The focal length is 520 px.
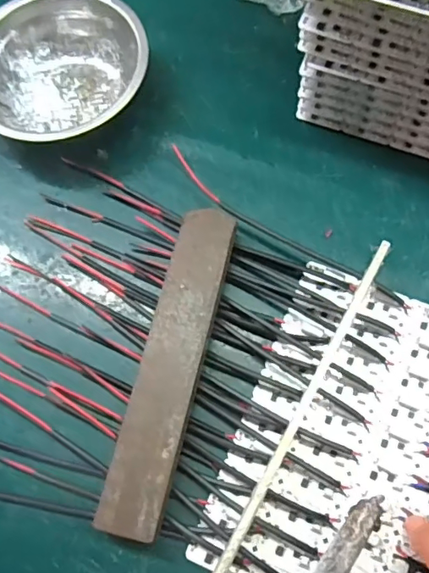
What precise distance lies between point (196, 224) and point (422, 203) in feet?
0.51

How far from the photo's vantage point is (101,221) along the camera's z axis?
37.2cm

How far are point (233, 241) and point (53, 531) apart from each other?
205 millimetres

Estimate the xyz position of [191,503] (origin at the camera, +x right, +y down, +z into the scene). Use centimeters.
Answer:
(-1.3, 12.5, 29.4)

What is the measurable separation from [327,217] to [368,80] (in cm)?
8.9

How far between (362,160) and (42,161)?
23.0 cm

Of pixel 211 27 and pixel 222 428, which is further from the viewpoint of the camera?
pixel 211 27

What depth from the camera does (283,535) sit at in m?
0.28

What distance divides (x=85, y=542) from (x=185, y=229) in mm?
198

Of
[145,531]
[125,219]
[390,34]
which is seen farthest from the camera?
[125,219]

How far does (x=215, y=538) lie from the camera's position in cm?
28.5

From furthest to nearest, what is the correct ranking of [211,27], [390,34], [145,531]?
[211,27] > [390,34] > [145,531]

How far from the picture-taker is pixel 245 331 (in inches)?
13.11

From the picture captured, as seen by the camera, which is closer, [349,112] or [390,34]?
[390,34]

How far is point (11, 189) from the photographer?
0.39 m

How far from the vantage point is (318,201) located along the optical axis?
0.36 metres

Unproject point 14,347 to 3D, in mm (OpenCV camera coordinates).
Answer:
(-128, 40, 340)

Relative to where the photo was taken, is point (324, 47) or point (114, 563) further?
point (324, 47)

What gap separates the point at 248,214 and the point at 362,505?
0.667 ft

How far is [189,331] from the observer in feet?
1.04

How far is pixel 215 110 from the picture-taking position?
39.9 centimetres

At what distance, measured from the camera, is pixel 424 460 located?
29.8 centimetres

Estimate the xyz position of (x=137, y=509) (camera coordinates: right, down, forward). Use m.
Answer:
(-0.042, 0.123, 0.282)
